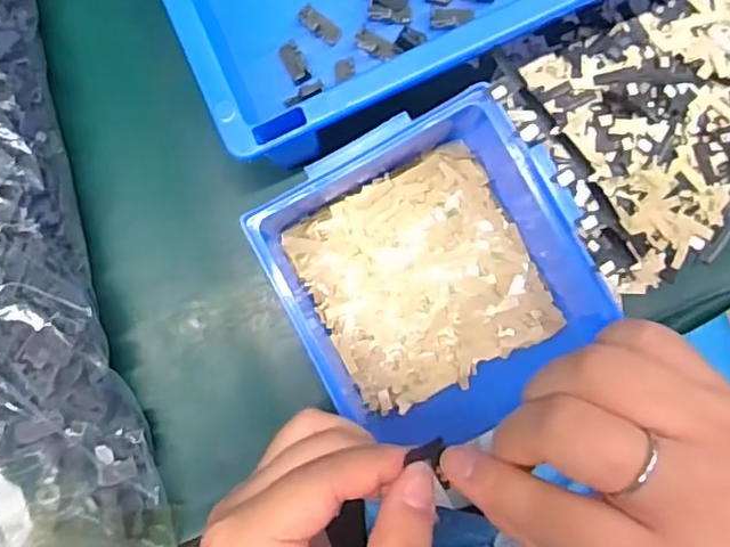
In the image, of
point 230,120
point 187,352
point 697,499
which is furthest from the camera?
point 187,352

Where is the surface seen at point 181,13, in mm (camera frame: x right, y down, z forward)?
(-78, -112, 280)

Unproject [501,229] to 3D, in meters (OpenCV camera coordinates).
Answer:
(0.067, -0.022, 0.332)

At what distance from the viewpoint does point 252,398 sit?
0.342 m

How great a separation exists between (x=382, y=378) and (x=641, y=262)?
14.1cm

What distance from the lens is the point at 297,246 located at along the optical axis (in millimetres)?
333

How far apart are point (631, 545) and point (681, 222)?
0.656 feet

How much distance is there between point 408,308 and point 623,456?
15.1 centimetres

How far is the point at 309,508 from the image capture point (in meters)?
0.211

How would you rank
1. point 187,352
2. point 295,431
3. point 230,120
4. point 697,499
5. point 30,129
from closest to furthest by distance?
point 697,499 < point 295,431 < point 230,120 < point 30,129 < point 187,352

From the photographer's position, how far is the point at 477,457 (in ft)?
0.709

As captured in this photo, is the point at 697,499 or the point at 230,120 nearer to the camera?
the point at 697,499

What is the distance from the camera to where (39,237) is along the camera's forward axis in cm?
30.0

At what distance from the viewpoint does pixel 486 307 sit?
330 mm

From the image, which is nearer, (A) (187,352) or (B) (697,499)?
(B) (697,499)

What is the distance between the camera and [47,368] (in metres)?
0.312

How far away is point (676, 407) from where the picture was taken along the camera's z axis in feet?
0.628

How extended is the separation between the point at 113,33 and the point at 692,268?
0.328 m

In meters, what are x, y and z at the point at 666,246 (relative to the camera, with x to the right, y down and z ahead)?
(0.149, -0.013, 0.338)

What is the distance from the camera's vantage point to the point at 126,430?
1.048 ft

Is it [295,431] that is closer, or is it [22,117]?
[295,431]

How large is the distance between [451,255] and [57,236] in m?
0.190
